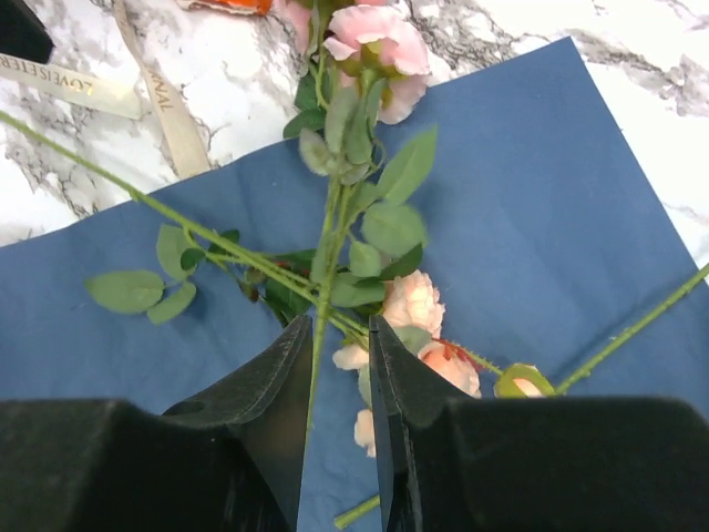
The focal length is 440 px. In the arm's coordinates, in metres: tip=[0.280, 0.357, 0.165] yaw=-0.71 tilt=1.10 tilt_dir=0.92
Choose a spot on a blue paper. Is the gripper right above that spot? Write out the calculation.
Blue paper: pixel (555, 248)
Where the gripper would land: (377, 345)
Offset right in the picture ≈ 0.122 m
Offset up in the picture ≈ 0.061 m
Picture right, in the arm's axes = (cos(yaw), sin(yaw)) = (cos(-0.71), sin(-0.71)) = (0.758, -0.652)
Picture up, in the arm's axes = (-sin(yaw), cos(yaw)) = (0.652, 0.758)
Move = offset right × picture right + offset up × picture up = 0.122 × (0.758, -0.652) + 0.061 × (0.652, 0.758) = (0.132, -0.033) m
New position = tip + move = (0.280, 0.357) + (0.132, -0.033) = (0.412, 0.324) m
Length of the move = √(0.132² + (-0.033)²) = 0.136 m
Lined up (within 0.02 m)? 0.136 ≥ 0.02, so no
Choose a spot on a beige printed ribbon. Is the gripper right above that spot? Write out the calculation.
Beige printed ribbon: pixel (109, 96)
Where the gripper would land: (377, 345)
Offset right in the picture ≈ -0.218 m
Offset up in the picture ≈ 0.207 m
Picture right, in the arm's axes = (cos(yaw), sin(yaw)) = (cos(-0.71), sin(-0.71)) = (0.758, -0.652)
Picture up, in the arm's axes = (-sin(yaw), cos(yaw)) = (0.652, 0.758)
Move = offset right × picture right + offset up × picture up = -0.218 × (0.758, -0.652) + 0.207 × (0.652, 0.758) = (-0.030, 0.299) m
New position = tip + move = (0.280, 0.357) + (-0.030, 0.299) = (0.250, 0.656) m
Length of the move = √((-0.030)² + 0.299²) = 0.301 m
Lined up (within 0.02 m)? 0.301 ≥ 0.02, so no
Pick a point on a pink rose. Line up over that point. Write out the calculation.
Pink rose: pixel (397, 43)
Where the gripper would land: (377, 345)
Offset right in the picture ≈ 0.022 m
Offset up in the picture ≈ 0.184 m
Picture right, in the arm's axes = (cos(yaw), sin(yaw)) = (cos(-0.71), sin(-0.71)) = (0.758, -0.652)
Picture up, in the arm's axes = (-sin(yaw), cos(yaw)) = (0.652, 0.758)
Move = offset right × picture right + offset up × picture up = 0.022 × (0.758, -0.652) + 0.184 × (0.652, 0.758) = (0.137, 0.125) m
New position = tip + move = (0.280, 0.357) + (0.137, 0.125) = (0.417, 0.482) m
Length of the move = √(0.137² + 0.125²) = 0.185 m
Already lined up (within 0.02 m)? 0.185 ≥ 0.02, so no
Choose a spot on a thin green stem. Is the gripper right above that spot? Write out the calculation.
Thin green stem: pixel (690, 285)
Where the gripper would land: (377, 345)
Offset right in the picture ≈ 0.193 m
Offset up in the picture ≈ 0.032 m
Picture right, in the arm's axes = (cos(yaw), sin(yaw)) = (cos(-0.71), sin(-0.71)) = (0.758, -0.652)
Picture up, in the arm's axes = (-sin(yaw), cos(yaw)) = (0.652, 0.758)
Move = offset right × picture right + offset up × picture up = 0.193 × (0.758, -0.652) + 0.032 × (0.652, 0.758) = (0.167, -0.102) m
New position = tip + move = (0.280, 0.357) + (0.167, -0.102) = (0.447, 0.255) m
Length of the move = √(0.167² + (-0.102)²) = 0.196 m
Lined up (within 0.02 m)? 0.196 ≥ 0.02, so no
